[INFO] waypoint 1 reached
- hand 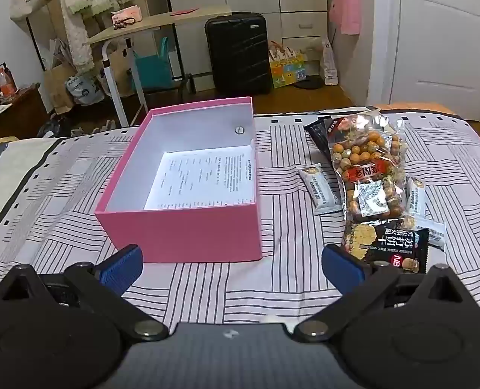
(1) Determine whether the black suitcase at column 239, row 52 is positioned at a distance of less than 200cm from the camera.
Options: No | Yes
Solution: Yes
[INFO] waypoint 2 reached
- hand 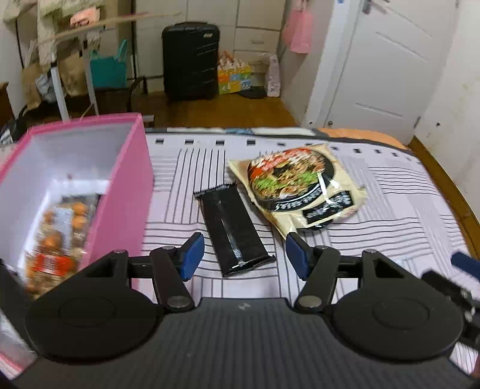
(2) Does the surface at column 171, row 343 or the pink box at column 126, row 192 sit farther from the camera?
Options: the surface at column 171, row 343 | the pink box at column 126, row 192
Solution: the pink box at column 126, row 192
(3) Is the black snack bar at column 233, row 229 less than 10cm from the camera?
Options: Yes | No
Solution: No
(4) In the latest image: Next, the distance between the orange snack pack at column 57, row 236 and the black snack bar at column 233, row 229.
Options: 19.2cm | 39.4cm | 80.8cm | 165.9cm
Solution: 19.2cm
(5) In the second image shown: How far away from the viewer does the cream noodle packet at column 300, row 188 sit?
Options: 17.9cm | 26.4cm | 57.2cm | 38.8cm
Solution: 26.4cm
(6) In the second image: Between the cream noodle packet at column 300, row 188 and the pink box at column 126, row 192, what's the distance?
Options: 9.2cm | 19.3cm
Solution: 19.3cm
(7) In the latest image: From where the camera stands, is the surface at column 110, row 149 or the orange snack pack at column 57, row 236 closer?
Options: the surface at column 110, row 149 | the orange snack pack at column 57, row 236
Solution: the orange snack pack at column 57, row 236
